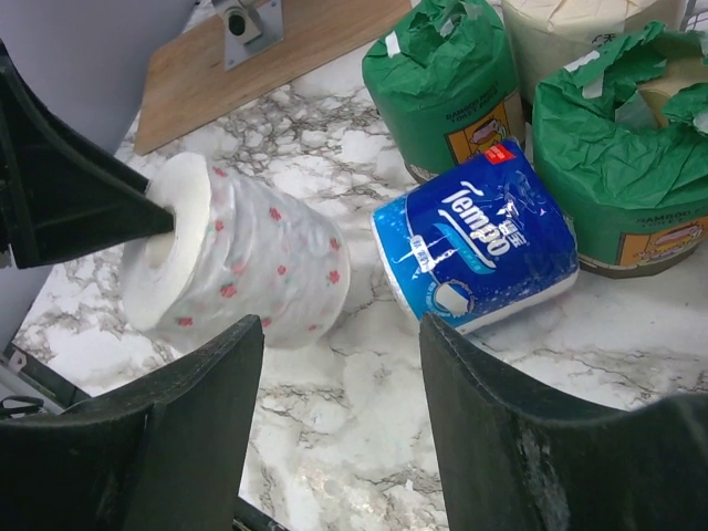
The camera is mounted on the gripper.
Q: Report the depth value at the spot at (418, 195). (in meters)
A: 0.297m
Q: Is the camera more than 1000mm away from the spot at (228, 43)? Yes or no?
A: no
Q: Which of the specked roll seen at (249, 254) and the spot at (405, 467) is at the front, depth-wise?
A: the specked roll seen at (249, 254)
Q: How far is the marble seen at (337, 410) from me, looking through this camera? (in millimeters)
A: 368mm
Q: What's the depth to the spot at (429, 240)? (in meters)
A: 0.272m
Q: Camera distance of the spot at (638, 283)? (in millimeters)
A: 305mm
